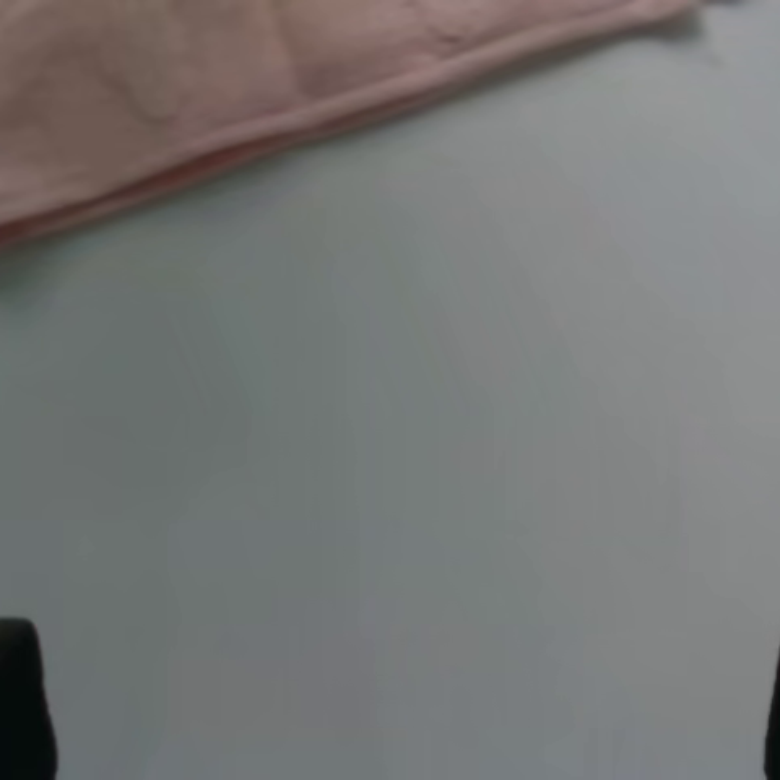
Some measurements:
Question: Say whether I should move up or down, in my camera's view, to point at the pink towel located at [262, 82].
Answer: up

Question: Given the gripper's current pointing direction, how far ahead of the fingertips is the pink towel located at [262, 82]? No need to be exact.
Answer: 19 cm

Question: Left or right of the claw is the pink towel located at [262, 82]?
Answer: left

